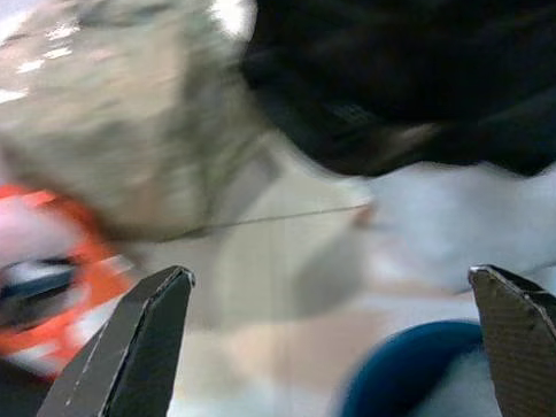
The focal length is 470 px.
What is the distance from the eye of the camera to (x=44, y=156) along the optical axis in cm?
78.5

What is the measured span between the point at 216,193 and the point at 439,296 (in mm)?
484

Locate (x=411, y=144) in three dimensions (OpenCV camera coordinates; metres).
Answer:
(0.136, -0.065, 0.477)

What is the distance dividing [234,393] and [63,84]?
2.108ft

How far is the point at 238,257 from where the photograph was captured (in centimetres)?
98.7

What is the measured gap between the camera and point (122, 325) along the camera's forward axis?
8.2cm

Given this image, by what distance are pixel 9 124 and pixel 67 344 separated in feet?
1.227

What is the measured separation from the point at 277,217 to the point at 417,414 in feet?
1.699

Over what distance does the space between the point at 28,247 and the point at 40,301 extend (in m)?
0.106

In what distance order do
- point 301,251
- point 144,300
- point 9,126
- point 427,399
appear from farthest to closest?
point 301,251, point 9,126, point 427,399, point 144,300

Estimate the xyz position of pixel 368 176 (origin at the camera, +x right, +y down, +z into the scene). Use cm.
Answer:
(9.8, -3.5, 51.2)

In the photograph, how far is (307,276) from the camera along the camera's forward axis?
0.929 meters

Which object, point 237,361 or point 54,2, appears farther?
point 54,2

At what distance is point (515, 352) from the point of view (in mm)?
88

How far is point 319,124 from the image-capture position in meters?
0.584

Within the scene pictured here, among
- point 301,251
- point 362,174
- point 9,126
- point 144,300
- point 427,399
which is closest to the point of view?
point 144,300

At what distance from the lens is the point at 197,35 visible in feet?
3.055

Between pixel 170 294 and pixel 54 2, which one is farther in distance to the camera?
pixel 54 2

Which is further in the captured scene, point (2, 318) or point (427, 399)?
point (2, 318)

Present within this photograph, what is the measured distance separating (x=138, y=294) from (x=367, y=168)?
0.439 m

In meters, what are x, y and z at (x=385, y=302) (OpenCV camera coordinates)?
(0.201, 0.177, 0.867)

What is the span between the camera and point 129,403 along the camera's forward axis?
0.073m

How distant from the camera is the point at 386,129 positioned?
0.533 m
